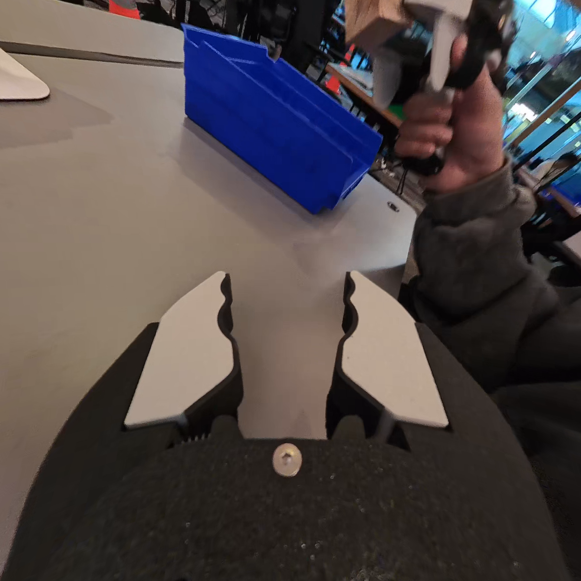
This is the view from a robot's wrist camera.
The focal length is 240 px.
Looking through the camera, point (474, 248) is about 11.7 in away.
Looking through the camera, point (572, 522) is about 7.4 in away.
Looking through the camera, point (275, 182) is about 15.1 in away.
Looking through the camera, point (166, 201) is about 10.7 in away.
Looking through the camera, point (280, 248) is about 12.2 in away.
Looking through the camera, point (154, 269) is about 8.6 in away.
